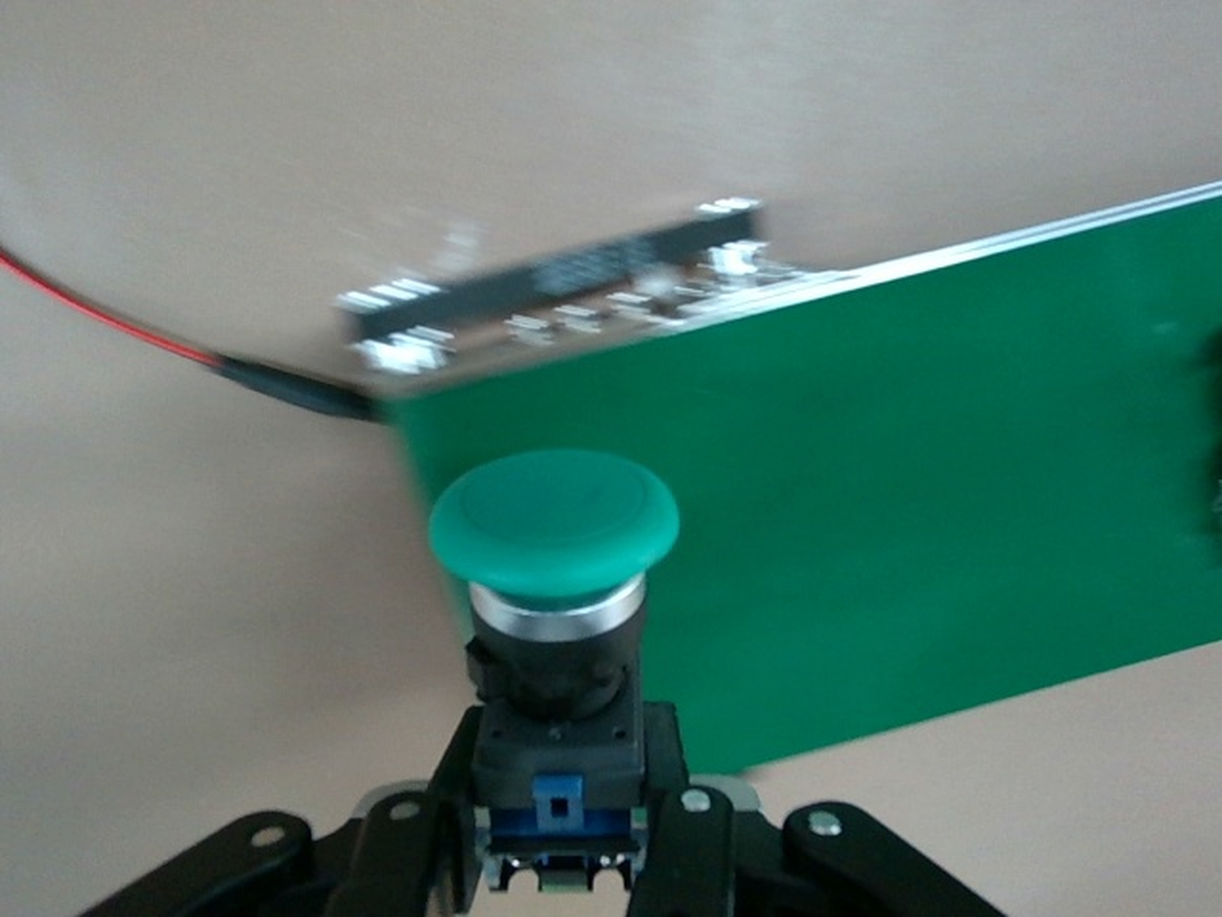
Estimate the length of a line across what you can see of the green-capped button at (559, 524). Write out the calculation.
Real size ≈ 4.2 cm
Edge pixels: (430, 524), (676, 524)
Apparent size = 676 − 430 = 246 px
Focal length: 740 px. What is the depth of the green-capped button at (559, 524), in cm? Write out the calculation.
Distance from the camera = focal length × real size / apparent size = 740 × 4.2 / 246 = 12.6 cm
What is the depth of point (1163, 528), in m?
0.233
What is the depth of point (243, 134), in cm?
23.4
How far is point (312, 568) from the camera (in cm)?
28.2
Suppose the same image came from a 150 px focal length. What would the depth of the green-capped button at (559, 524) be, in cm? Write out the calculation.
Distance from the camera = focal length × real size / apparent size = 150 × 4.2 / 246 = 2.6 cm
